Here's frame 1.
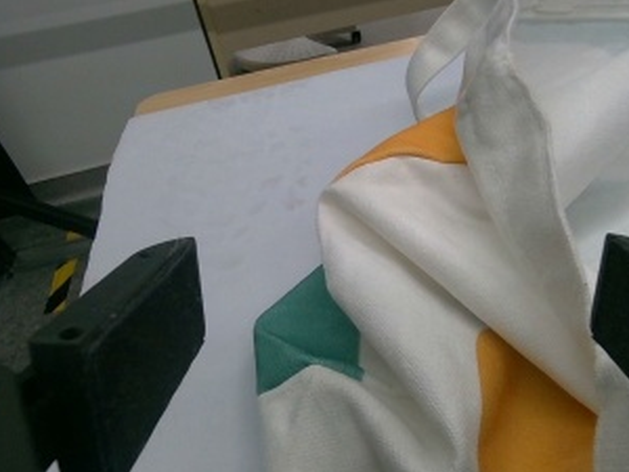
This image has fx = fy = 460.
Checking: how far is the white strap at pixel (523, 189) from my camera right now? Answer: Approx. 144 millimetres
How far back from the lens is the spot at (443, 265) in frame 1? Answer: Approx. 157 millimetres
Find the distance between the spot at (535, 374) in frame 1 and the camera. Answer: Approx. 145 millimetres
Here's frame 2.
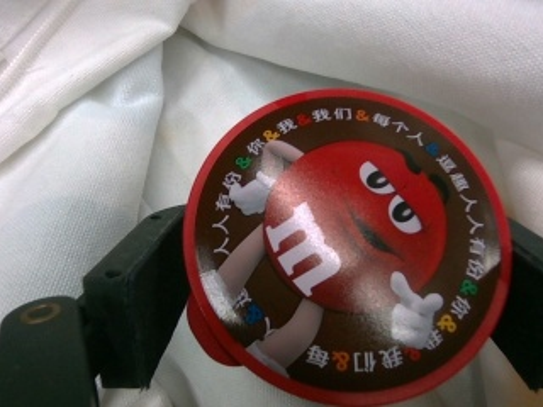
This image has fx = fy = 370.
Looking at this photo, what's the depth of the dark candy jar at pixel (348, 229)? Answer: Approx. 67 millimetres
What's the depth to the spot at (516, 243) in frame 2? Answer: Approx. 72 millimetres
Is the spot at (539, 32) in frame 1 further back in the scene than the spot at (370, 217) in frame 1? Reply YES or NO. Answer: YES
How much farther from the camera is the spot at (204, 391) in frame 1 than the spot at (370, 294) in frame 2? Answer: 127 millimetres
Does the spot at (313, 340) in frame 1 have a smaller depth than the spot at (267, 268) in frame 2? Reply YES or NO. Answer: NO
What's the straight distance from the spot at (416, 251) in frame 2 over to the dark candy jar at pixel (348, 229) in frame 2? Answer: Approx. 13 millimetres
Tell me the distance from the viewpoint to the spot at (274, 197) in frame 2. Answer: Approx. 70 millimetres
